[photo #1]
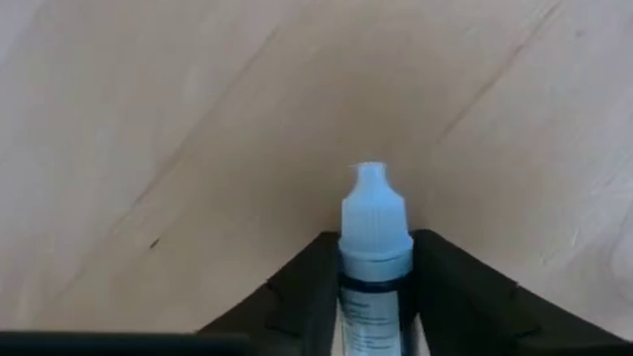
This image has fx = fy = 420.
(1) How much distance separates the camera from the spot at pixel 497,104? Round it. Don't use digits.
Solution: ten centimetres
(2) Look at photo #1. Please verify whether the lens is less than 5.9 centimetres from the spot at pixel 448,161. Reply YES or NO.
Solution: NO
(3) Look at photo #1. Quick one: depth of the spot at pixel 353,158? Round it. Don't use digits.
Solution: eleven centimetres
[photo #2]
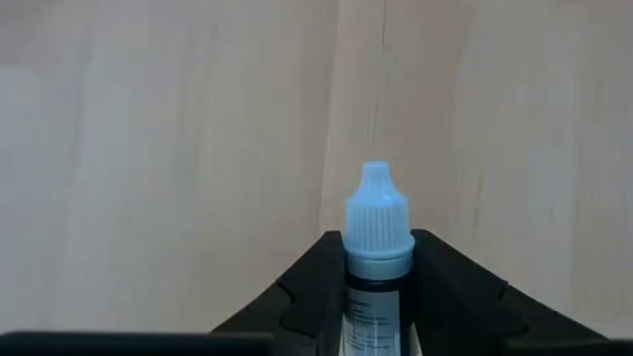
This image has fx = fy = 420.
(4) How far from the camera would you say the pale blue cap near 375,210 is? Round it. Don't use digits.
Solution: nine centimetres
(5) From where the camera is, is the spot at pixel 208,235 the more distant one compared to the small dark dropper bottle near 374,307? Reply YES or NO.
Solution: YES
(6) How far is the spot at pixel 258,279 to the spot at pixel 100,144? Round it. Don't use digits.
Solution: eight centimetres
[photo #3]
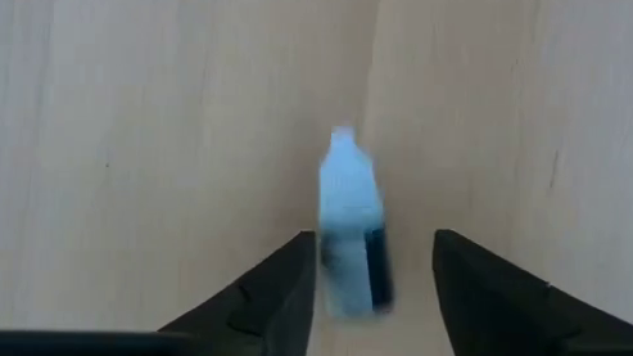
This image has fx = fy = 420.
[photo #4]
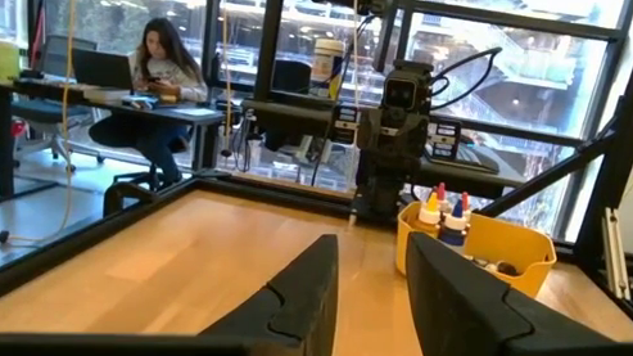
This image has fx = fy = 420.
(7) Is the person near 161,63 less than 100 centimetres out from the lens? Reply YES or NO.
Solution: NO
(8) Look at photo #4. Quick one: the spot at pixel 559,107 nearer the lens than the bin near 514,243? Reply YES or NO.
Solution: NO
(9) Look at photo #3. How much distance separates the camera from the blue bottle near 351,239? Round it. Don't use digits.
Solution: twelve centimetres
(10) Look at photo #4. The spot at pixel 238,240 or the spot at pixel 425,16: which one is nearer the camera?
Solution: the spot at pixel 238,240
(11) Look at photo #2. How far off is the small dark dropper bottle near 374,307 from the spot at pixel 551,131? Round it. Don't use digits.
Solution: twelve centimetres
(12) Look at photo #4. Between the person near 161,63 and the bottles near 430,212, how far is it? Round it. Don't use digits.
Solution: two hundred forty-eight centimetres
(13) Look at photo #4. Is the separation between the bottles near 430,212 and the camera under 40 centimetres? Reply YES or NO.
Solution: NO
